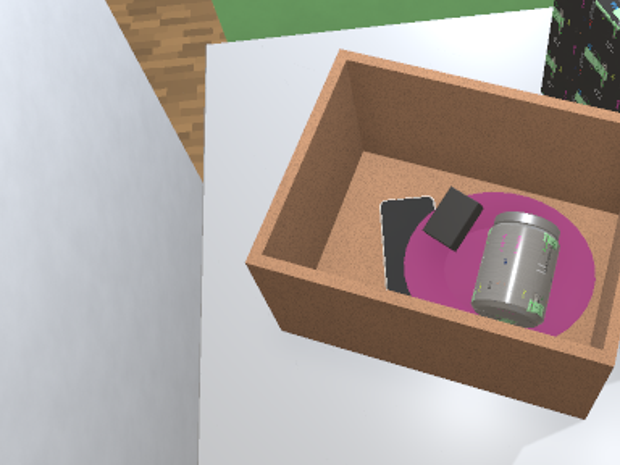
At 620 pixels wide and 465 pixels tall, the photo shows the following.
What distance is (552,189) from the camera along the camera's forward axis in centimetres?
112.8

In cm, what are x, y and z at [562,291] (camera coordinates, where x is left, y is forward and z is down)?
(-32.1, 106.0, 7.6)

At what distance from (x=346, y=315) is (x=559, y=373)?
0.807 feet

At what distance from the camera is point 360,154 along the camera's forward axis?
1220 millimetres

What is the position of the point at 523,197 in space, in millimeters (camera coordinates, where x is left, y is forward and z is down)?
(-295, 1148, -47)

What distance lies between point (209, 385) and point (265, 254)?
24.9 centimetres

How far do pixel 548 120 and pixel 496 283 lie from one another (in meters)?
0.206

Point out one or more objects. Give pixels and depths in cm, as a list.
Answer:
- block [452, 218]: 109.2 cm
- box [612, 42]: 95.5 cm
- jar [517, 270]: 97.3 cm

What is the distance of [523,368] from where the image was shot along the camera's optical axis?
927 millimetres

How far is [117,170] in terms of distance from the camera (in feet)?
4.141

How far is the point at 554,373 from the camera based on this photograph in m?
0.905

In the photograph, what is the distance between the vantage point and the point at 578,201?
1129 mm

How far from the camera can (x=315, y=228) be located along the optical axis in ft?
3.623

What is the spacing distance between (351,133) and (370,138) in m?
0.053

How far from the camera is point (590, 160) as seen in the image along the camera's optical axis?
1032mm
